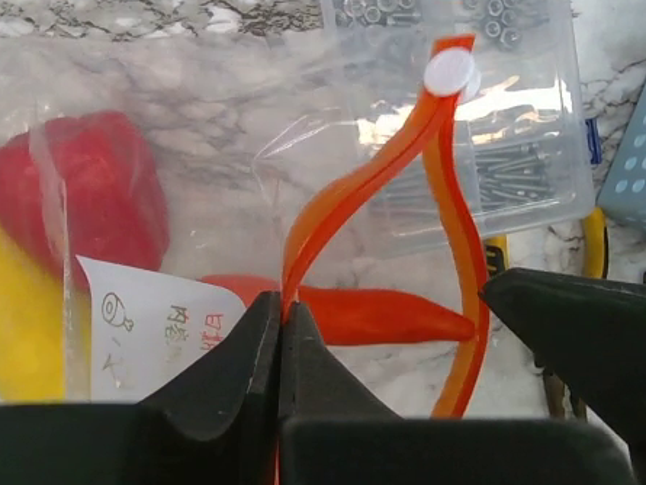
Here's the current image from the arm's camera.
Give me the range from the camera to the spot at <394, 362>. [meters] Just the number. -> 0.360
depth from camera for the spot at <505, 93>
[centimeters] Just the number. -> 35.0
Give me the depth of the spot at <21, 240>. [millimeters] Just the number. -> 260
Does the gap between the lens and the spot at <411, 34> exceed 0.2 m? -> Yes.
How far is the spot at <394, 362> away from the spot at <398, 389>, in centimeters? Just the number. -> 1.8
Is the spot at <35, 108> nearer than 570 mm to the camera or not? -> Yes.
